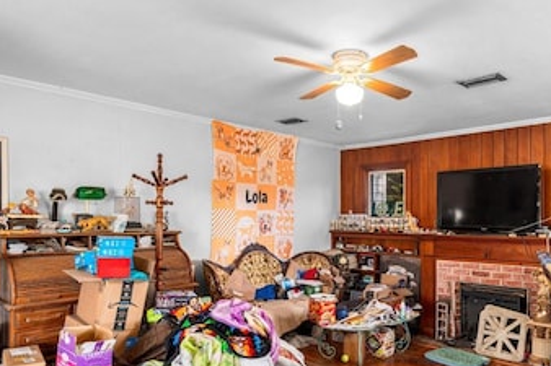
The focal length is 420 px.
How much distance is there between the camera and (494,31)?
96.2 inches

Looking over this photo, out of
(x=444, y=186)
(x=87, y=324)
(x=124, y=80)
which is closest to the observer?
(x=87, y=324)

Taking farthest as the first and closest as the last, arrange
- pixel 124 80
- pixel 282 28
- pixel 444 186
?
pixel 444 186, pixel 124 80, pixel 282 28

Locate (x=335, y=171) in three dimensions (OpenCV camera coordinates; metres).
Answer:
(0.96, -0.16, 6.50)

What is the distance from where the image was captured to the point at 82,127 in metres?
4.20

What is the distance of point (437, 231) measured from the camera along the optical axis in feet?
16.6

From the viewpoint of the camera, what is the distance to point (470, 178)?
483 centimetres

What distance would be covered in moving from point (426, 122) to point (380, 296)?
2068mm

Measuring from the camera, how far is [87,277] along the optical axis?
3.15 metres

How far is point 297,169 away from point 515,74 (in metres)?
3.26

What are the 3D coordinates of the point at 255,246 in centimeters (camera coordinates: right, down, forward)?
(-22, 80, 524)

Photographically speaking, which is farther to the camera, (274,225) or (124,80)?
(274,225)

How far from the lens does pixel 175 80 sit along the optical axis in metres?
3.71

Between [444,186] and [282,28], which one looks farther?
[444,186]

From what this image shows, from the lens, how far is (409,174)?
5622 millimetres

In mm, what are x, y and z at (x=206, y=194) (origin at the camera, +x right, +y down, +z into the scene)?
(-754, 151, 4985)

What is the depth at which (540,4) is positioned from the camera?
210cm

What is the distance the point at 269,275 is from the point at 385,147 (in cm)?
247

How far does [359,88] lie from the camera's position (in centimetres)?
279

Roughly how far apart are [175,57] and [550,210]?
4042 millimetres

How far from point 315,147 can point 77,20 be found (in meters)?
3.97

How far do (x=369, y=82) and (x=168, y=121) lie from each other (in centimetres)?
263

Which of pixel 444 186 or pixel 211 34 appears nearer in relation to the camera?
pixel 211 34
